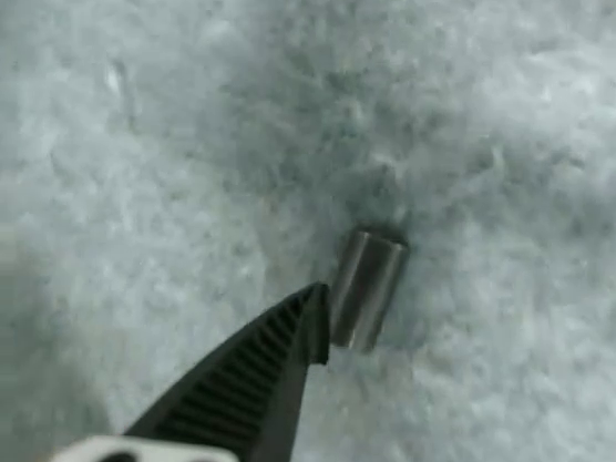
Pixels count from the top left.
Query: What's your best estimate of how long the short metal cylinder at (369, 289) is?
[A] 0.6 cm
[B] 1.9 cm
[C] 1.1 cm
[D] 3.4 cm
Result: D
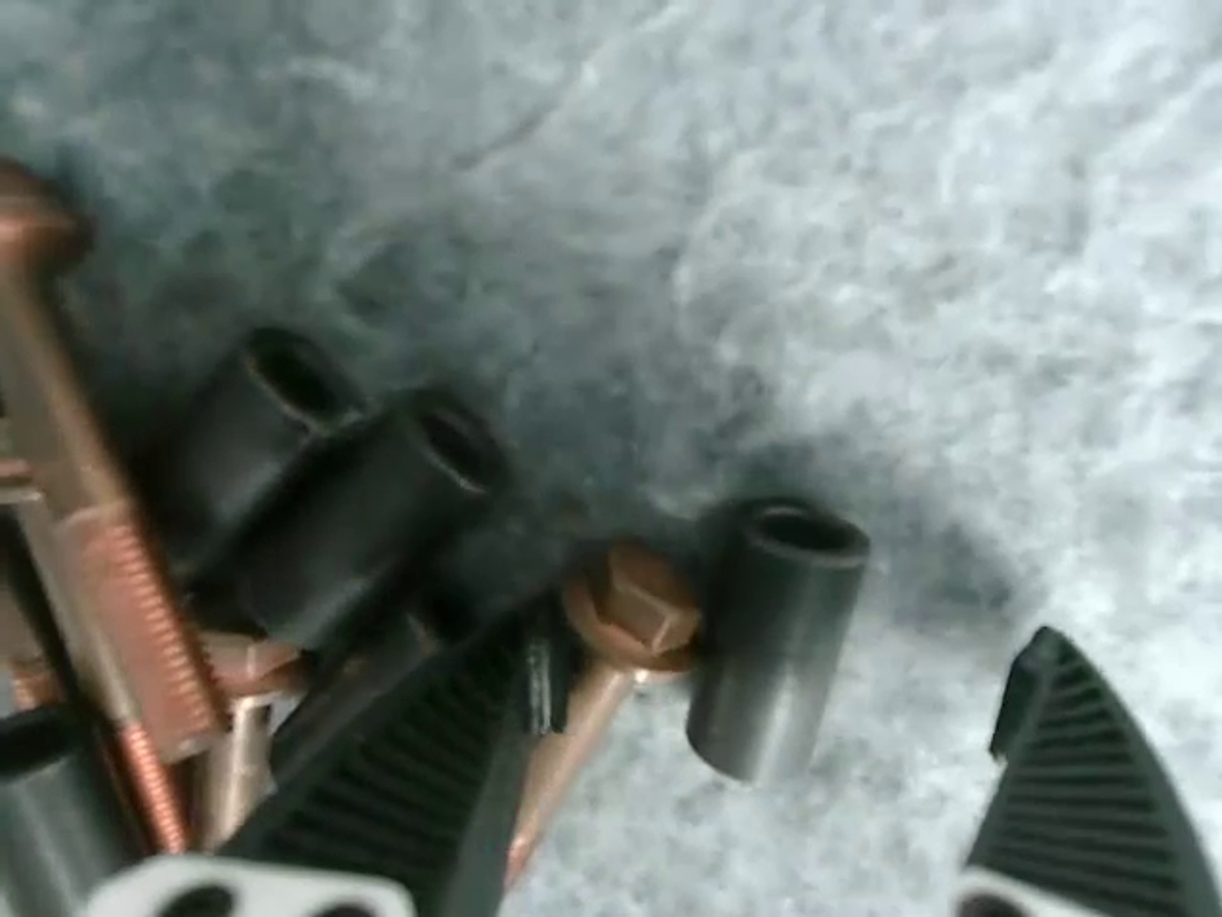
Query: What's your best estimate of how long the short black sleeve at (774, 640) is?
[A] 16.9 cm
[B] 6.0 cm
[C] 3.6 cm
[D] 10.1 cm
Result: C
